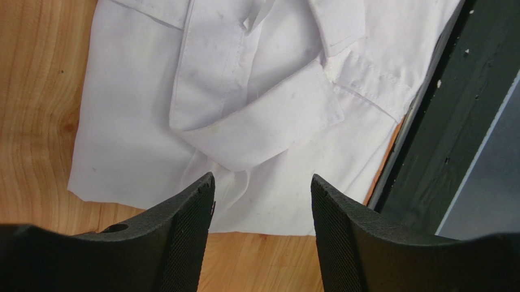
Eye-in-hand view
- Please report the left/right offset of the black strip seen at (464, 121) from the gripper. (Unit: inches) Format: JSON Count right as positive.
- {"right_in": 9.1}
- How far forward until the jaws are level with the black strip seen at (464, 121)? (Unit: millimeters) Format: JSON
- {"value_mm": 139}
